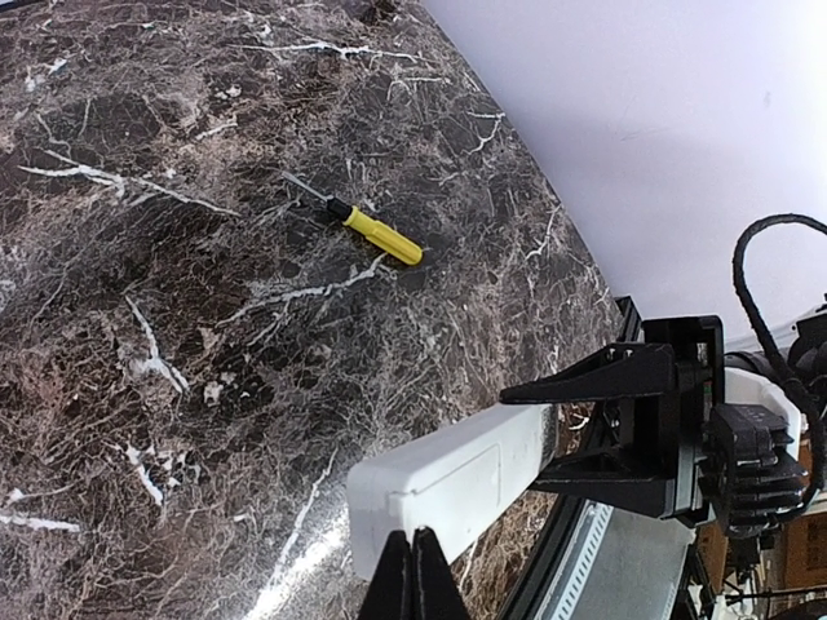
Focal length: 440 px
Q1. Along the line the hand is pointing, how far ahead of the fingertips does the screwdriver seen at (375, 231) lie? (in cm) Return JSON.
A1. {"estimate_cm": 30.9}

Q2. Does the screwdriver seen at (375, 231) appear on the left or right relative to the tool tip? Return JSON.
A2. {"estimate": "left"}

